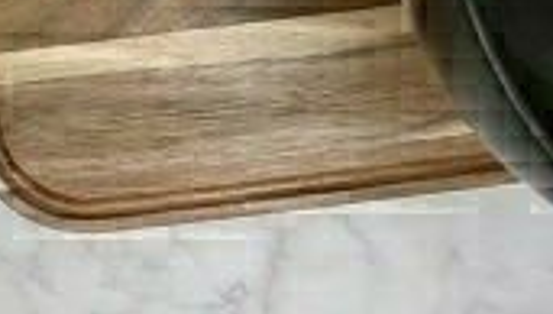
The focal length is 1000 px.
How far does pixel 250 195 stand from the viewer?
1.545 ft

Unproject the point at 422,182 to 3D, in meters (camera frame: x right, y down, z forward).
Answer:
(0.068, 0.012, 0.476)

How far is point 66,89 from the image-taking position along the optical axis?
457 mm

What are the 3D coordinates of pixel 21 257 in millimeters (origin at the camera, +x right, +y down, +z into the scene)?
(-123, 48, 482)

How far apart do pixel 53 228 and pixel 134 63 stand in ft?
0.28

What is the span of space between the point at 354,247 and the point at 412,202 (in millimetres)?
36

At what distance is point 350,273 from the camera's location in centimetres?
49.5

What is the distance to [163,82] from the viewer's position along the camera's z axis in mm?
460

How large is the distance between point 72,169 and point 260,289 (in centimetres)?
10.9

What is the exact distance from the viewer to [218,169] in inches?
18.42

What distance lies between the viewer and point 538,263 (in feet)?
1.64

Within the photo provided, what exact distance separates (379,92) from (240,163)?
2.88 inches

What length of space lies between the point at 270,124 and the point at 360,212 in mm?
65

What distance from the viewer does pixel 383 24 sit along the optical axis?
46.5 cm

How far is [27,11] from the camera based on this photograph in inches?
17.76

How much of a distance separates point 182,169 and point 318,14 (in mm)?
96

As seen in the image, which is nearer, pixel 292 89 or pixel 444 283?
pixel 292 89

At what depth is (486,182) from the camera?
0.48 m

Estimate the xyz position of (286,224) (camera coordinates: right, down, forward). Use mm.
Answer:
(5, 33, 489)

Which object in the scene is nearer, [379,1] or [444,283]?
[379,1]
